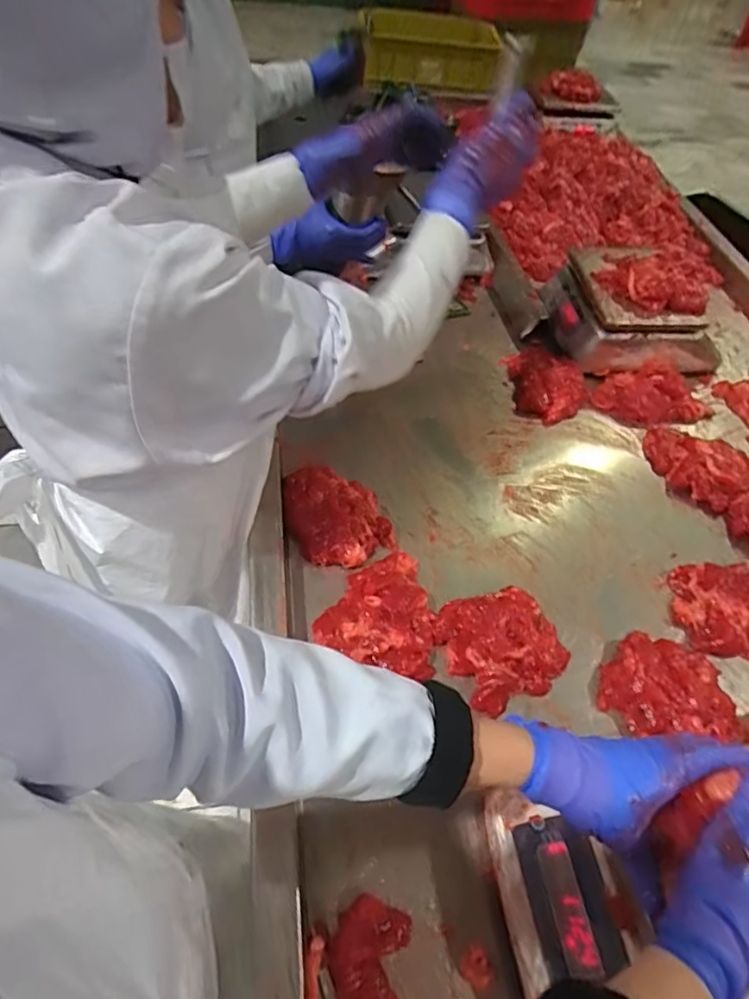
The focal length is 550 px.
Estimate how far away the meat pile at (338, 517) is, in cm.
71.0
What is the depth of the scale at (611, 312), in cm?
97.7
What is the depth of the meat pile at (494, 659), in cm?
63.0
